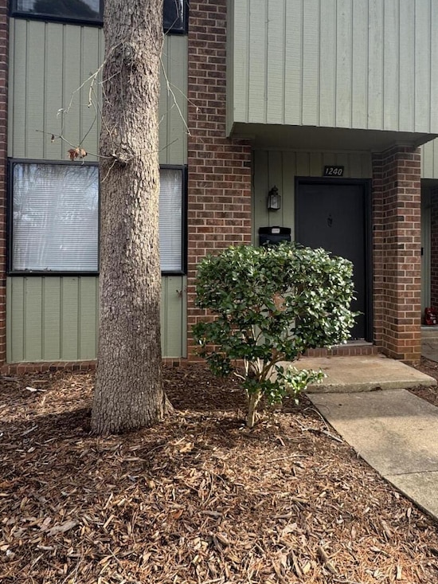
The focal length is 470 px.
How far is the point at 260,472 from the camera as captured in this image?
2944mm

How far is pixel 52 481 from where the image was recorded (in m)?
2.83

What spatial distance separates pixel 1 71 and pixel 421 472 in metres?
5.62

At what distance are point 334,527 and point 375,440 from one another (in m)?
1.24

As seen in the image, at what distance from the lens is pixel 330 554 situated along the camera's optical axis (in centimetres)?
230

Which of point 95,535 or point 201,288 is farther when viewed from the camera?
point 201,288

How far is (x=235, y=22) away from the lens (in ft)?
15.9

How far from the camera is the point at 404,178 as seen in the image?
5.69m

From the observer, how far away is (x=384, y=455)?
3310 millimetres

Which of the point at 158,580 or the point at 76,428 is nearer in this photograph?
the point at 158,580

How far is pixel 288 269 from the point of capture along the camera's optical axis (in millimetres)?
3419

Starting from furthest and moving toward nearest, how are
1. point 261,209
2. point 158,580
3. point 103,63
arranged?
point 261,209, point 103,63, point 158,580

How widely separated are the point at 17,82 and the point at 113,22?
274 cm

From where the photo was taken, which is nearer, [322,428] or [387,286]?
[322,428]

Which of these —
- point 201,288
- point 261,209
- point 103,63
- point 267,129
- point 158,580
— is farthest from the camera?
point 261,209

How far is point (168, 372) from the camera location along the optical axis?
5.32 metres

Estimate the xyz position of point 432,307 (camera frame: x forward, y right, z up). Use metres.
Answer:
(8.49, 3.99, -0.27)

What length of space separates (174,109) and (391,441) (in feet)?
13.9

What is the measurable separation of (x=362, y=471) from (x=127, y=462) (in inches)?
58.0

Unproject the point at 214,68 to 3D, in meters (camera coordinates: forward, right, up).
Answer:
(5.51, -0.04, 2.68)

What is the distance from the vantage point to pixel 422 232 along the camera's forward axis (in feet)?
28.5

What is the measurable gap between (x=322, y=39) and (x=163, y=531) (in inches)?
190

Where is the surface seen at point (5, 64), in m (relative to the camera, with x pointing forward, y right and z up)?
(5.30, -2.32, 2.52)
